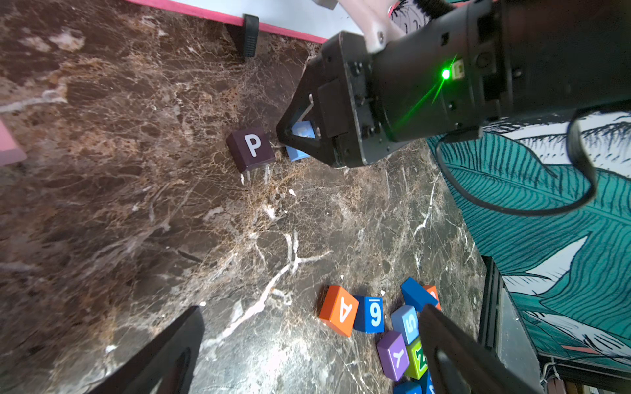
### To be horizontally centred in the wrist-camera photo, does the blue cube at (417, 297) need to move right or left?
Left

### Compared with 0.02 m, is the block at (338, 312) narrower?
No

